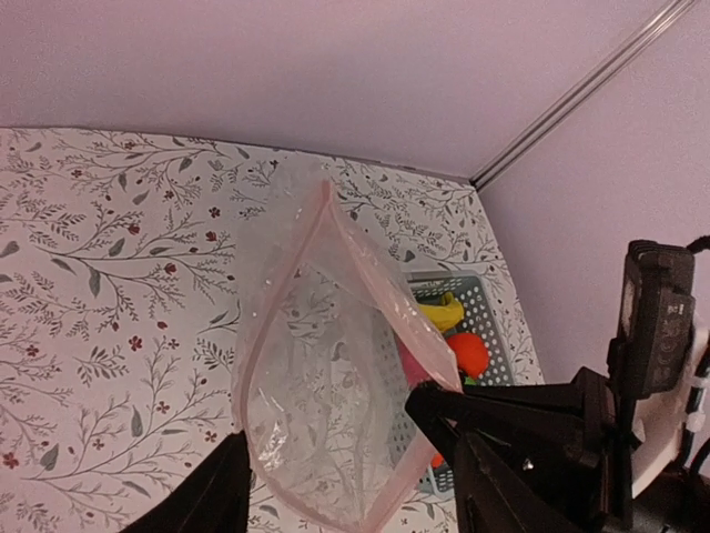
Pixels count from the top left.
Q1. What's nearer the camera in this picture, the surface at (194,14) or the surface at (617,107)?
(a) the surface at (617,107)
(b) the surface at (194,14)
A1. b

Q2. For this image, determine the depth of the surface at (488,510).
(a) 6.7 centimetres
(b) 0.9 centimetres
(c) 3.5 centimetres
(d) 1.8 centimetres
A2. a

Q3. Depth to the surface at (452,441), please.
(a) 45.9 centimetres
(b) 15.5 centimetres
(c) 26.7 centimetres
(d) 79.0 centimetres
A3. b

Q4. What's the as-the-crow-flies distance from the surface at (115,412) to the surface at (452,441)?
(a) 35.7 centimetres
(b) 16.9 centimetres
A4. a

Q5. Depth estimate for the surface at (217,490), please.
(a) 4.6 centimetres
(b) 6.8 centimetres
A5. b

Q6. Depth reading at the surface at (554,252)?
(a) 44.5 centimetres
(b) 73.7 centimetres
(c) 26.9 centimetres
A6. b

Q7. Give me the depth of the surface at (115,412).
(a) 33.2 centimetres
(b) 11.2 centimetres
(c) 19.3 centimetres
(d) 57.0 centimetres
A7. a

